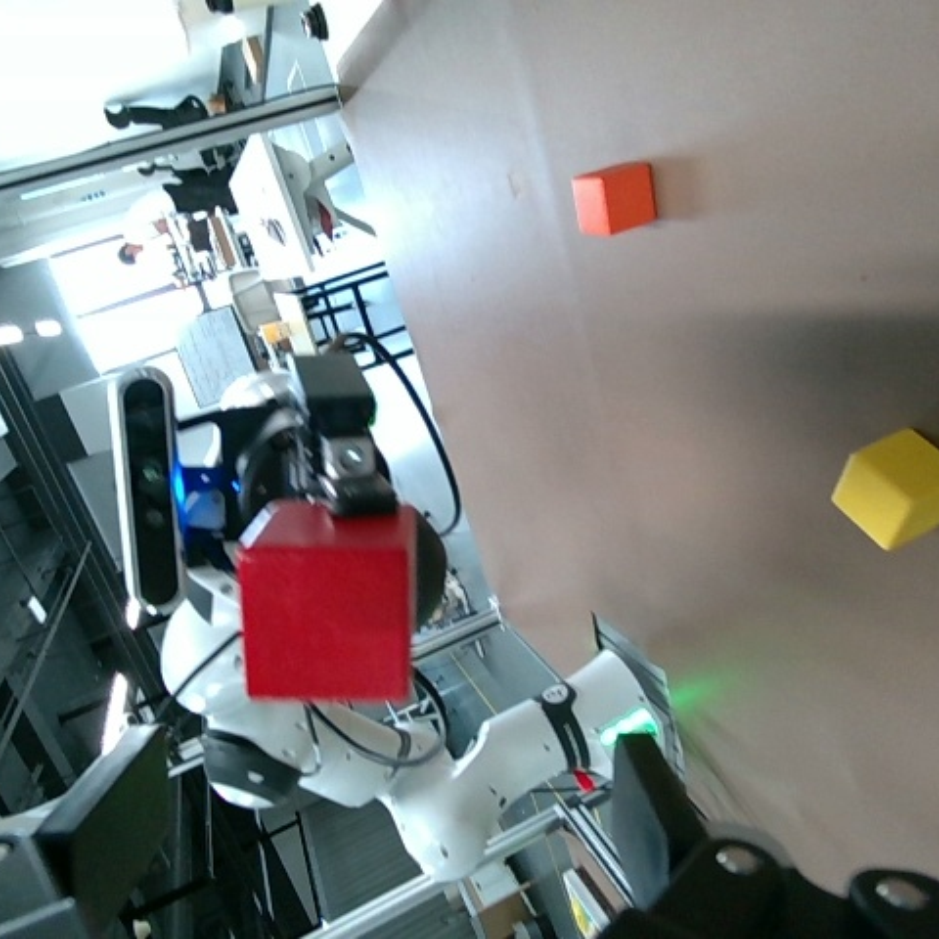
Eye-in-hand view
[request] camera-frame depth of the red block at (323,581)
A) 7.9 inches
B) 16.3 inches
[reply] A) 7.9 inches
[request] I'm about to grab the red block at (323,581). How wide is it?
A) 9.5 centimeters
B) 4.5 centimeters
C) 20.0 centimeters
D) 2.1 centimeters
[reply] B) 4.5 centimeters
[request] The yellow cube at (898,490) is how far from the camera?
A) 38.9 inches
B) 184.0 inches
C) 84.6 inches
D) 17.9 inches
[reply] D) 17.9 inches
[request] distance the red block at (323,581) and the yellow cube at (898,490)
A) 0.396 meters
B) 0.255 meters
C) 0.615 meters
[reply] A) 0.396 meters
